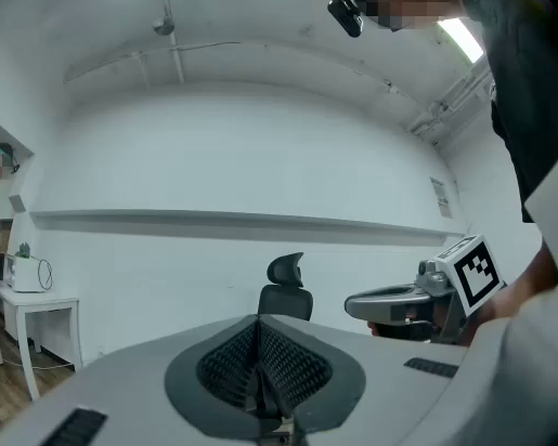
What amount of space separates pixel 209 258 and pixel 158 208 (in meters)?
0.48

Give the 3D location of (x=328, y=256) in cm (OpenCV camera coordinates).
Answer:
(39.7, 25.6, 127.0)

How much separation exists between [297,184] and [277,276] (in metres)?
0.67

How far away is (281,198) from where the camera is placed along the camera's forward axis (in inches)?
44.39

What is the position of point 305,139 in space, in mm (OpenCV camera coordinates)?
(241, -740, 1385)

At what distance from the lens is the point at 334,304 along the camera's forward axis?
1.16m

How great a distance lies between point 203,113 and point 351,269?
1.85 metres

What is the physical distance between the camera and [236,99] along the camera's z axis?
4.487 ft

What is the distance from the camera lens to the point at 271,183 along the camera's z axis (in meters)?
1.15

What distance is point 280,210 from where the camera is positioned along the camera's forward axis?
3.596 feet

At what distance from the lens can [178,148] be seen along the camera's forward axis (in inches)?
41.31

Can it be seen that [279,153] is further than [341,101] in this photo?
No

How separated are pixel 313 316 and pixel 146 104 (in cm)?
241.6

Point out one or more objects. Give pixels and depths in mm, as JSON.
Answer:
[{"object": "chair", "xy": [285, 290], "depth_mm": 825}]

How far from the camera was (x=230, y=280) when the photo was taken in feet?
3.34

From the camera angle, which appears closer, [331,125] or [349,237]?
[349,237]

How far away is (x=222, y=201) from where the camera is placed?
1.01 m

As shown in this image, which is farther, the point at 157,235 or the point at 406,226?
the point at 406,226
